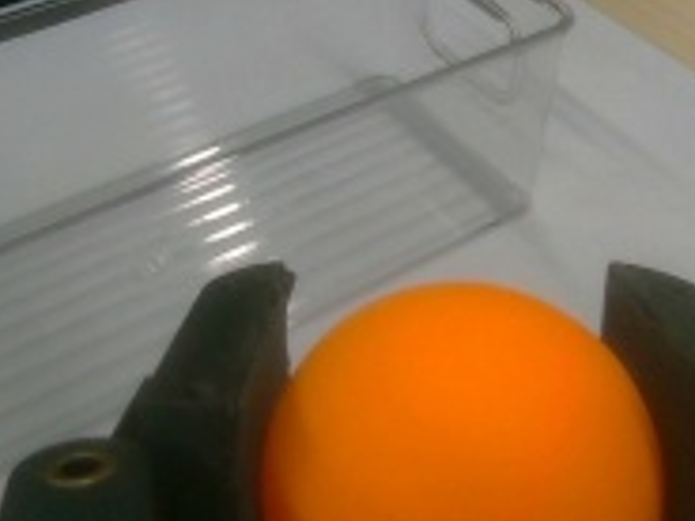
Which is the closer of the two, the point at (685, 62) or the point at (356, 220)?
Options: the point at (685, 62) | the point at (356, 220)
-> the point at (356, 220)
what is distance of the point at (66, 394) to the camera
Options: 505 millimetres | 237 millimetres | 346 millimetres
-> 237 millimetres
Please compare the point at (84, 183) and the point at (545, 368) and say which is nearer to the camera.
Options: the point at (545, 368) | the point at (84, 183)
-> the point at (545, 368)
